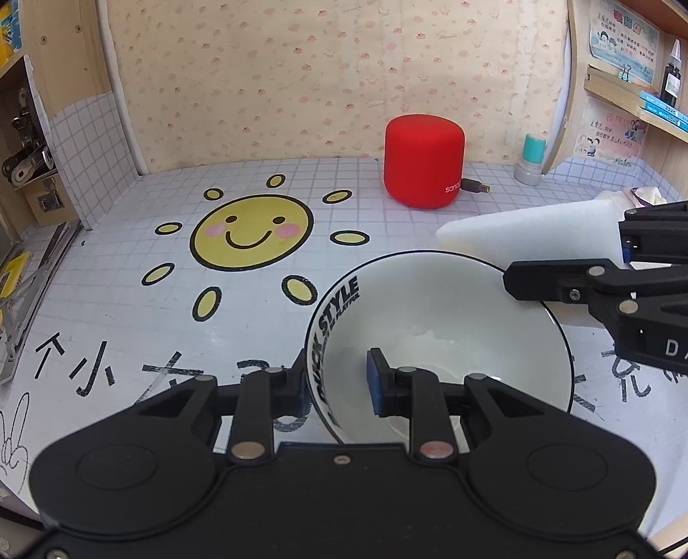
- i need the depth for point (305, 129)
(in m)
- roughly 0.37 metres
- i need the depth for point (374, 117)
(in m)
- roughly 0.36 metres
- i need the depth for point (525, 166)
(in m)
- roughly 0.34 metres
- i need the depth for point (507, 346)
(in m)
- roughly 0.15 metres
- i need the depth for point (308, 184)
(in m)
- roughly 0.35 metres
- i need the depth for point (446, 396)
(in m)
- roughly 0.09 metres
